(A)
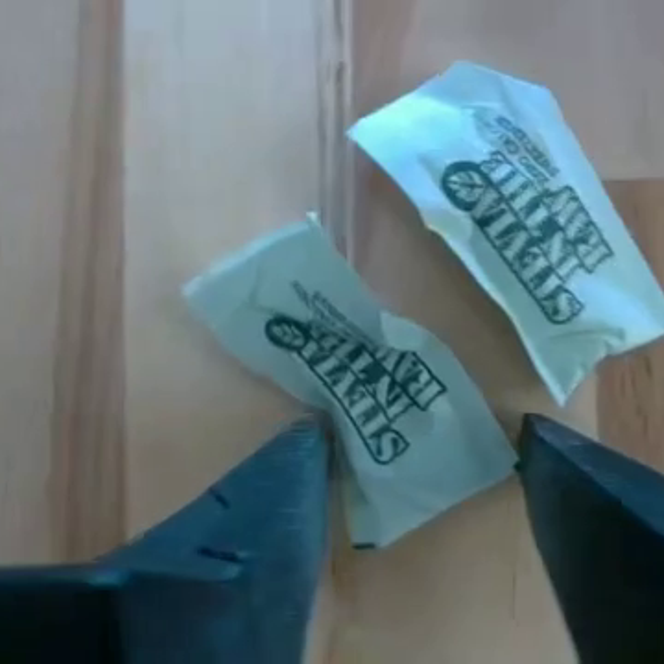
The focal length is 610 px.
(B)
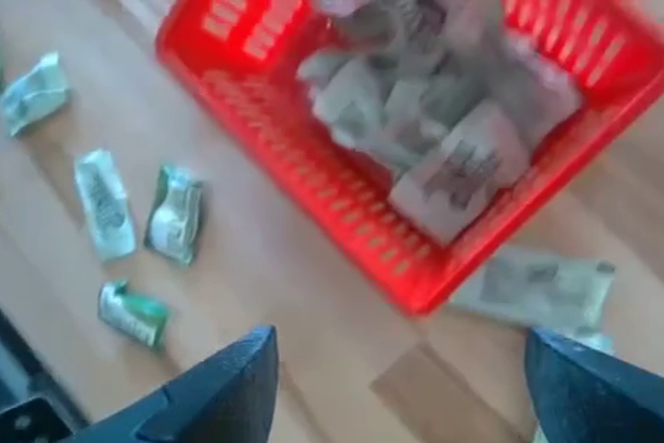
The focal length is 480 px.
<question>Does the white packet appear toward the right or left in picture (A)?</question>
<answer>right</answer>
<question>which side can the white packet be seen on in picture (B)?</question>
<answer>left</answer>
